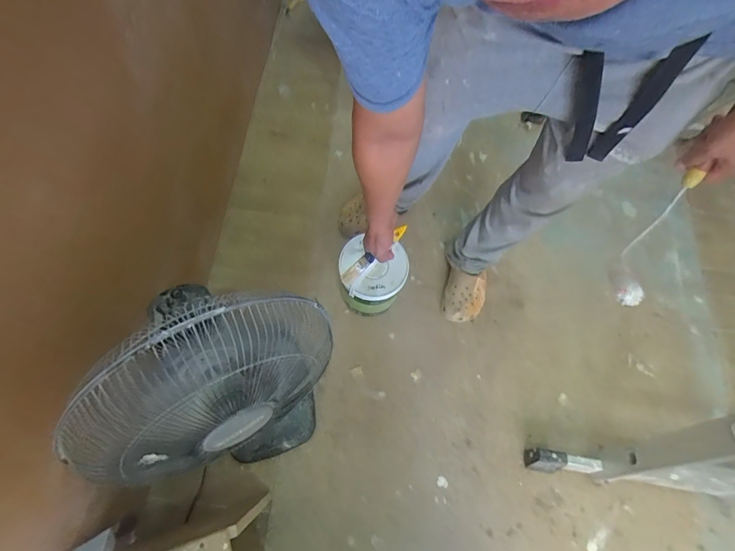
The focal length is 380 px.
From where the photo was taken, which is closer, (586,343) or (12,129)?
(12,129)

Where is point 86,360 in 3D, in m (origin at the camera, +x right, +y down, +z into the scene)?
(-0.464, 0.140, 0.631)

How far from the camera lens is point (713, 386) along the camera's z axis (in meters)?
1.081

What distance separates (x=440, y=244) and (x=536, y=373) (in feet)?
1.543

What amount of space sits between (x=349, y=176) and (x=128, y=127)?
27.35 inches

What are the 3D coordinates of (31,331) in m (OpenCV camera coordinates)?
(-0.441, 0.073, 0.502)

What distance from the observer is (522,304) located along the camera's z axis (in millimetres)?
1161

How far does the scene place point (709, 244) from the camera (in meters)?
1.341

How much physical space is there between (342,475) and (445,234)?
0.758m

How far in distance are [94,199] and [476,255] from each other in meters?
0.870

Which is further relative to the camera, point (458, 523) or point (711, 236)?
point (711, 236)

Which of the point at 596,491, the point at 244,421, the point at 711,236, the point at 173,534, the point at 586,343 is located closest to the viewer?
the point at 244,421

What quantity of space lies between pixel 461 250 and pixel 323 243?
1.386 ft

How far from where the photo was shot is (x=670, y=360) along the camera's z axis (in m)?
1.118

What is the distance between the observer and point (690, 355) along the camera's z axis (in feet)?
3.689

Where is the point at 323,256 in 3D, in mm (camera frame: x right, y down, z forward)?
(-136, -59, 1195)

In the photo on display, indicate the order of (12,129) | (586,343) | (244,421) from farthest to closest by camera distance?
(586,343), (244,421), (12,129)

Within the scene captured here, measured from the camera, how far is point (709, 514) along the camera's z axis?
994 mm

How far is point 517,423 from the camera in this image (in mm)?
1041

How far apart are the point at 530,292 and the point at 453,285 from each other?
0.263 metres

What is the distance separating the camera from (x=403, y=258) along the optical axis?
0.960m

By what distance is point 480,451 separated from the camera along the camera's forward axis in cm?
100.9

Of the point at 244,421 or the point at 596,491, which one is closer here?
the point at 244,421
